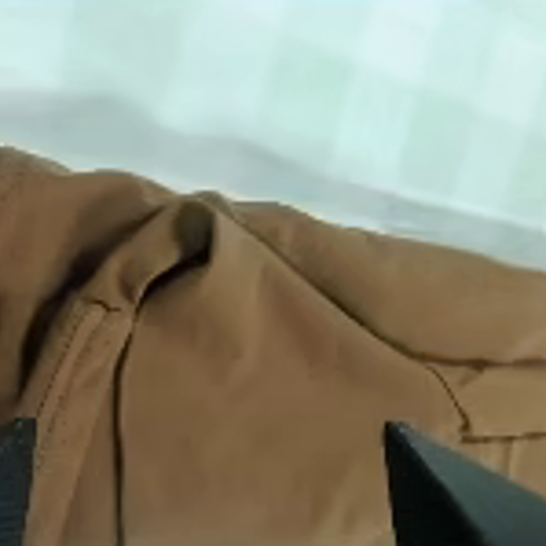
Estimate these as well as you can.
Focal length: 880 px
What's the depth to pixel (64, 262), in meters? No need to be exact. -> 0.26 meters
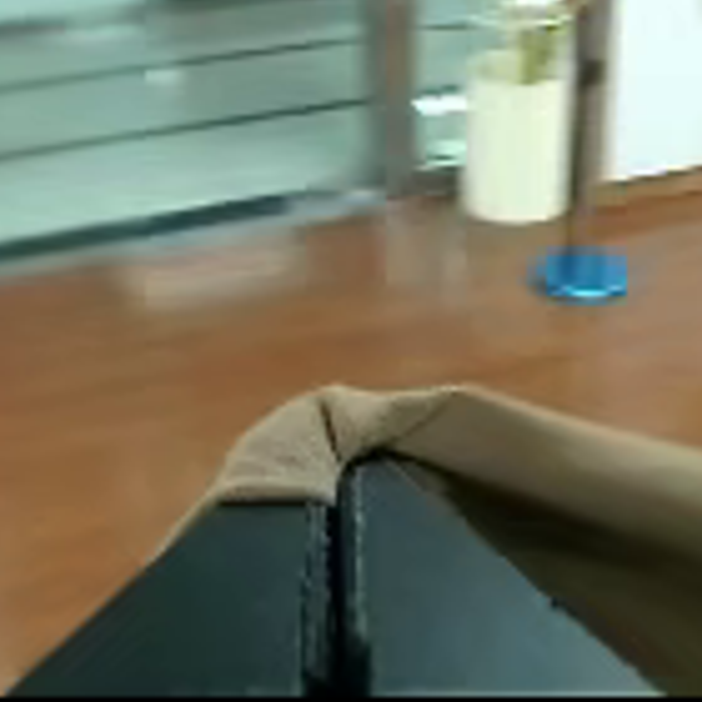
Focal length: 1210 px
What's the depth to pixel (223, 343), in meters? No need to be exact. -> 1.32 meters
